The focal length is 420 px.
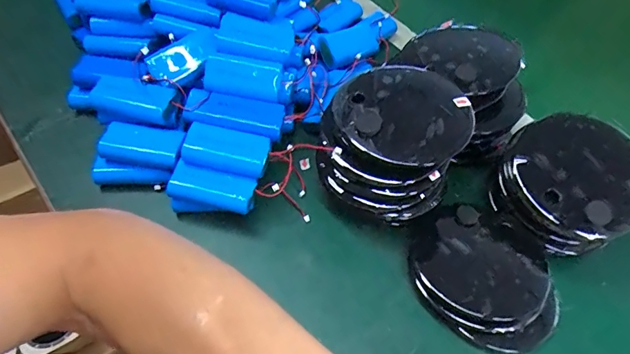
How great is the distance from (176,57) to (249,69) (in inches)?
2.61

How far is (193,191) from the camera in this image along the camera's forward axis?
0.33m

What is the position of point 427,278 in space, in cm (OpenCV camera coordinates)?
(9.0, 8.0, 33.6)

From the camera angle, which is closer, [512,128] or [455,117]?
[455,117]

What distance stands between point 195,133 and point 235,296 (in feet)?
0.55

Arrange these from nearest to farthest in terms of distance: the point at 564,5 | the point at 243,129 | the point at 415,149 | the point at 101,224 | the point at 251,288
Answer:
the point at 251,288 < the point at 101,224 < the point at 415,149 < the point at 243,129 < the point at 564,5

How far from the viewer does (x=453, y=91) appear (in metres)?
0.35

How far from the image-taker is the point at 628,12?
775mm

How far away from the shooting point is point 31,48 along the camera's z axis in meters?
0.35

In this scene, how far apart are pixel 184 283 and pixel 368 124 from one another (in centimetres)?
17.6

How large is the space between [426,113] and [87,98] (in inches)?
11.75

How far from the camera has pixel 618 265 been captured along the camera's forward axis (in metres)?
0.37

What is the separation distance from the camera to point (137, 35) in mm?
404

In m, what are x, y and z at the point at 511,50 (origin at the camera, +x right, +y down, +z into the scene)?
(0.172, -0.111, 0.371)

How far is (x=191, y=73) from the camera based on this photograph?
0.39 m

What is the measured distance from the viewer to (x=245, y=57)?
36.3 cm

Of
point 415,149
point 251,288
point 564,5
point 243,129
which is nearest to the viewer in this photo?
point 251,288

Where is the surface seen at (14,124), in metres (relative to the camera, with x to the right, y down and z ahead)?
(-0.272, -0.048, 0.384)

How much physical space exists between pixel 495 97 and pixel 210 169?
25.2 cm

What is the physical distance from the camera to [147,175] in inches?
14.08

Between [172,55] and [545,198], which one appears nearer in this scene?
[545,198]

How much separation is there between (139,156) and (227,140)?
0.08 m

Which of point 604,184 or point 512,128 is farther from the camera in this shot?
point 512,128
